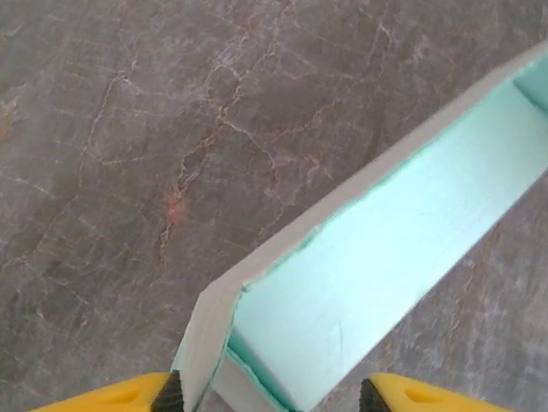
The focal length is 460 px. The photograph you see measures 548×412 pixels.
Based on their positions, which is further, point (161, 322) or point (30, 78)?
point (30, 78)

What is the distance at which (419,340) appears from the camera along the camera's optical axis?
0.239 m

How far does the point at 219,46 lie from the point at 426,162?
7.26 inches

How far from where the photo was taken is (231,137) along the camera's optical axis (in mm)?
264

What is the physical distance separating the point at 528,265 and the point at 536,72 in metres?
0.150

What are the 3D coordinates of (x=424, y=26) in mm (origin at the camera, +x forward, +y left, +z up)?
(334, -108, 128)

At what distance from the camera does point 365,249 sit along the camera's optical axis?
0.136 metres

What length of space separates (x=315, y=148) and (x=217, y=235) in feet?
0.263

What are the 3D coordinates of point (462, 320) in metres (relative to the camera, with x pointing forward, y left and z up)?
(0.249, -0.103, -0.063)

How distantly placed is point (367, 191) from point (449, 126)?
0.040 meters

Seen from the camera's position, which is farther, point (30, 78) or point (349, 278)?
point (30, 78)

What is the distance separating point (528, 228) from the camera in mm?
283

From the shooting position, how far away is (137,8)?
286mm

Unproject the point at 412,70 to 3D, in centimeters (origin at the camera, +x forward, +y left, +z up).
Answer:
(31.5, -9.3, 9.1)

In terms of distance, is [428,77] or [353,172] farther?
[428,77]

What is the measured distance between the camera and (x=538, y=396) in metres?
0.241

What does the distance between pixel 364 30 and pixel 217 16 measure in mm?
101

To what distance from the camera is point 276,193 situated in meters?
0.256

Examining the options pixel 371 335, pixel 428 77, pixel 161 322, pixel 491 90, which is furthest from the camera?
pixel 428 77

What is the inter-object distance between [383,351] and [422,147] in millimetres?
126

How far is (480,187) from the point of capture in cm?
15.5

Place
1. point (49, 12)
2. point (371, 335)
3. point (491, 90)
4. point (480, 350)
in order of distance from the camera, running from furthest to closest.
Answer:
point (49, 12)
point (480, 350)
point (491, 90)
point (371, 335)

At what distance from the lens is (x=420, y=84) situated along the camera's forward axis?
31.1 cm
